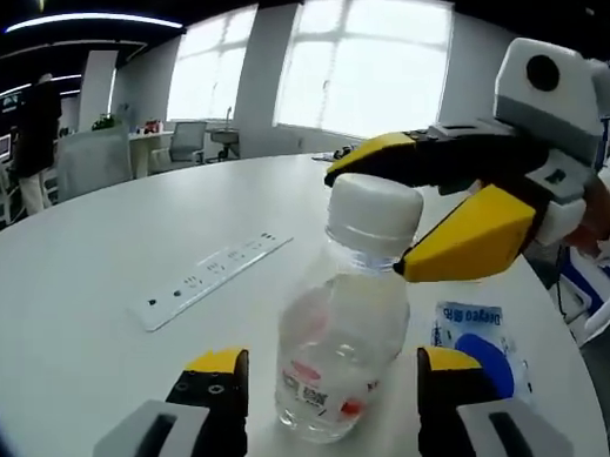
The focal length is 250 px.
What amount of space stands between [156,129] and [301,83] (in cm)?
206.7

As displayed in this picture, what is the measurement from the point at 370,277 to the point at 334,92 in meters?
2.664

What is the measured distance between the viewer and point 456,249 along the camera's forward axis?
6.6 centimetres

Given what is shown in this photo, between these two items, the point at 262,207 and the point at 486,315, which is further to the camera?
the point at 262,207

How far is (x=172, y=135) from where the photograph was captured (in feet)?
8.350

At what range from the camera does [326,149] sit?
249.7 cm

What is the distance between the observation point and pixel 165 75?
3.392 meters

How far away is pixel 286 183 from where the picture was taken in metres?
0.783

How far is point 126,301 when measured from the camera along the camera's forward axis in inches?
8.82

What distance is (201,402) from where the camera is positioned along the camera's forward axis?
0.203 ft

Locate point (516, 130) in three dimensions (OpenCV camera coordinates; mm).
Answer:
(125, -63, 100)

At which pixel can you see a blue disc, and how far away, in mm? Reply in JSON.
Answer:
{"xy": [478, 345], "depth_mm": 203}

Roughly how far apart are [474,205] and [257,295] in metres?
0.255

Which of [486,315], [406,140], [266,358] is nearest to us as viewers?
[406,140]

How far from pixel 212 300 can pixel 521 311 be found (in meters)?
0.473

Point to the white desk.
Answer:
(79, 315)

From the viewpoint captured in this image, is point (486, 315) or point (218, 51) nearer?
point (486, 315)

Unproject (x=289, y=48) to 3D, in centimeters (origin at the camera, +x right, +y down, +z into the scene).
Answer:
(-24.2, -208.4, 231.7)

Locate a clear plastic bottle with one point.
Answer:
(343, 333)

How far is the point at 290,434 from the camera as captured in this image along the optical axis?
0.439 ft

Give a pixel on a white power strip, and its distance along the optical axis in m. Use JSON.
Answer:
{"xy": [214, 280], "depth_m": 0.293}

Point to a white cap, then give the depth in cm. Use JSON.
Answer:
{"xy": [374, 213], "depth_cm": 7.1}
